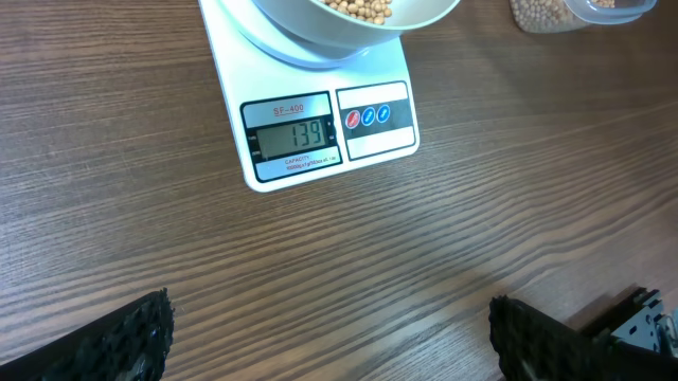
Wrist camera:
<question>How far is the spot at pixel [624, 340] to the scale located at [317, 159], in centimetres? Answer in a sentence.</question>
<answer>The distance of the spot at pixel [624, 340] from the scale located at [317, 159] is about 40 cm.</answer>
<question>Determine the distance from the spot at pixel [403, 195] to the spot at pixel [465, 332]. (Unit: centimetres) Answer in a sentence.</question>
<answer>The real-world distance between the spot at pixel [403, 195] and the spot at pixel [465, 332] is approximately 15 cm.</answer>
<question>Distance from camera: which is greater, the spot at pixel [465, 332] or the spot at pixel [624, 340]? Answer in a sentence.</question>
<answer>Measured from the camera, the farther of the spot at pixel [465, 332] and the spot at pixel [624, 340] is the spot at pixel [624, 340].</answer>
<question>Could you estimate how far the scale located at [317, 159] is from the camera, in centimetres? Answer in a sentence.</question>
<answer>From the look of it, the scale located at [317, 159] is 25 cm from the camera.</answer>
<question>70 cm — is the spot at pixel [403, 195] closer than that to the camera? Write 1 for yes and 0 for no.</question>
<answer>1</answer>
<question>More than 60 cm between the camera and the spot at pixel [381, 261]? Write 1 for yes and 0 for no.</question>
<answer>0</answer>
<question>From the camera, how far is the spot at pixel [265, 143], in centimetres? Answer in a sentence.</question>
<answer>The distance from the camera to the spot at pixel [265, 143] is 24 cm.</answer>
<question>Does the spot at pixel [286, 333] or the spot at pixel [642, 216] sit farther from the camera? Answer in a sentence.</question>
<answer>Between the spot at pixel [642, 216] and the spot at pixel [286, 333], the one that lies farther from the camera is the spot at pixel [642, 216].</answer>
